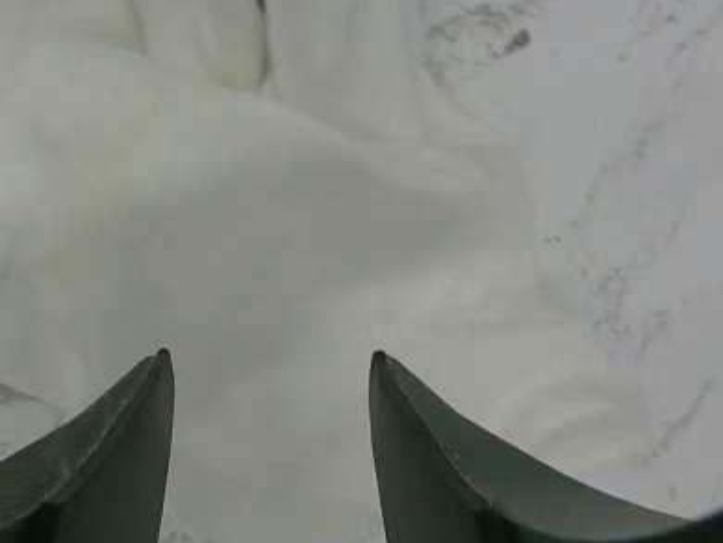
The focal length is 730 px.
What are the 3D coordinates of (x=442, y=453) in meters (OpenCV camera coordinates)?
(0.010, 0.024, 0.097)

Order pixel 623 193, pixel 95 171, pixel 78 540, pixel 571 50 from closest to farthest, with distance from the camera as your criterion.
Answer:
pixel 78 540
pixel 95 171
pixel 571 50
pixel 623 193

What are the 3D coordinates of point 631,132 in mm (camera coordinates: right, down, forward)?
(125, -65, 355)

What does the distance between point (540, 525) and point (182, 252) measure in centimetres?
19.4

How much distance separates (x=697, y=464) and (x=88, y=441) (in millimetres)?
461

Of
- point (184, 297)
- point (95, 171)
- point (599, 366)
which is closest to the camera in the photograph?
point (95, 171)

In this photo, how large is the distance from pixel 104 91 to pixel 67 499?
0.169 metres

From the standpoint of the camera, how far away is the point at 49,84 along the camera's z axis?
0.208 meters

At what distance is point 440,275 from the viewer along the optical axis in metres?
0.314

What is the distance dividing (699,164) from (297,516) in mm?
267

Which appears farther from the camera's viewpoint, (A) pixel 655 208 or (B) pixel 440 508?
(A) pixel 655 208

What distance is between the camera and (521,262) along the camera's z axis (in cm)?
33.9

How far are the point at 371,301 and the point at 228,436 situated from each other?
0.079 m

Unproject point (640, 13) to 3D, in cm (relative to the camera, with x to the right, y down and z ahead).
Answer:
(12.2, -11.4, 33.6)

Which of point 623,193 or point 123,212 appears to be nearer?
point 123,212

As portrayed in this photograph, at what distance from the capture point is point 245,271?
262 mm

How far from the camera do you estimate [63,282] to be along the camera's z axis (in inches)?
8.92

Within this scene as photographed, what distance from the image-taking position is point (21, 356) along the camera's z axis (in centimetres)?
22.5

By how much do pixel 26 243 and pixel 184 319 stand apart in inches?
2.42

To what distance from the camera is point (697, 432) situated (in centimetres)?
46.4

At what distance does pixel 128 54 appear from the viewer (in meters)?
0.219

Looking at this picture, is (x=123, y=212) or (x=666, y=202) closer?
(x=123, y=212)

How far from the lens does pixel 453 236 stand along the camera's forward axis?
12.28 inches
